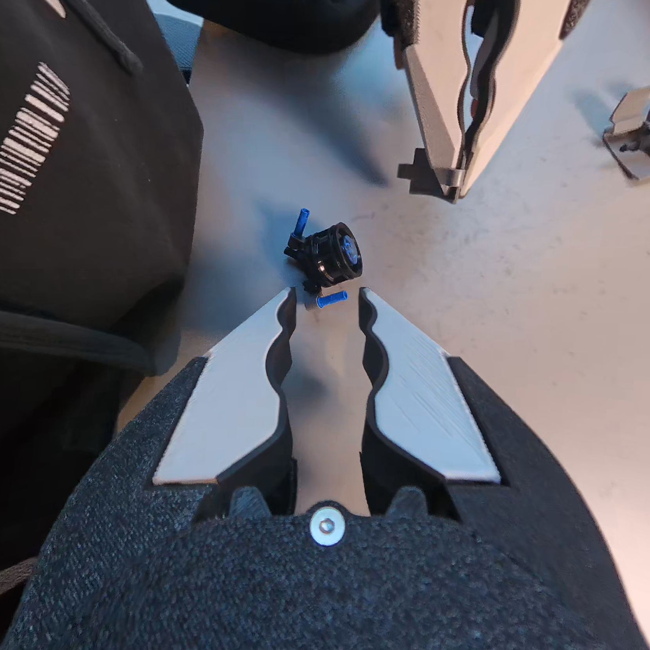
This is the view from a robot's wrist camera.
[request] need distance point (62, 477) to the tabletop near (524, 313)
Reply in plain English.
[reply] A straight line from point (62, 477) to the tabletop near (524, 313) would be 25.3 centimeters long.
[request] Tell me the distance from the viewpoint to the black lens near (332, 255). Reply in plain English.
[reply] From the viewpoint of this photo, the black lens near (332, 255) is 16.3 centimeters away.
[request] Relative to the camera, is point (79, 242) farther off than the tabletop near (524, 313)?
[reply] no
[request] what's the real distance the black lens near (332, 255) to point (2, 560)
Reply in plain English.
[reply] The distance of the black lens near (332, 255) from point (2, 560) is about 21.4 centimeters.
[request] How far away from the viewer does point (62, 477) sit? Reply in plain English.
[reply] Point (62, 477) is at a depth of 15.1 centimeters.
[request] Need depth of point (2, 560) from the camera. Reply in plain English.
[reply] The camera sees point (2, 560) at a depth of 15.3 centimeters.
[request] Of the two, point (631, 123) and point (444, 392), which is closest to the camera? Reply in plain English.
[reply] Comparing point (631, 123) and point (444, 392), the smaller distance from the camera belongs to point (444, 392).
